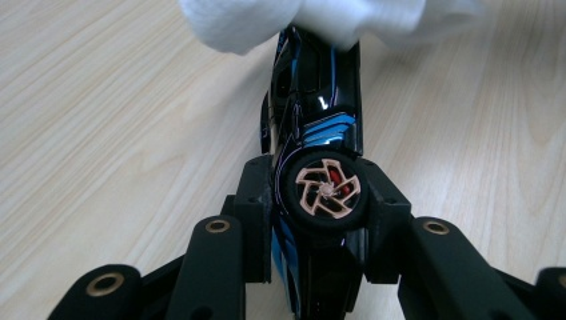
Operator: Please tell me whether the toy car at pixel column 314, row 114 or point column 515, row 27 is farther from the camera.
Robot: point column 515, row 27
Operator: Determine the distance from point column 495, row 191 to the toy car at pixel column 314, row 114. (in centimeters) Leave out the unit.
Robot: 11.2
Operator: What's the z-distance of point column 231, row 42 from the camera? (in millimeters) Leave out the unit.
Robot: 109
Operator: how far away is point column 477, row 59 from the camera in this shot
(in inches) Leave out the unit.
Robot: 7.3
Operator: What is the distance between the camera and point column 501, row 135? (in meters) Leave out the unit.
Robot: 0.157
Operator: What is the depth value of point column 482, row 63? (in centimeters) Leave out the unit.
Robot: 18.4
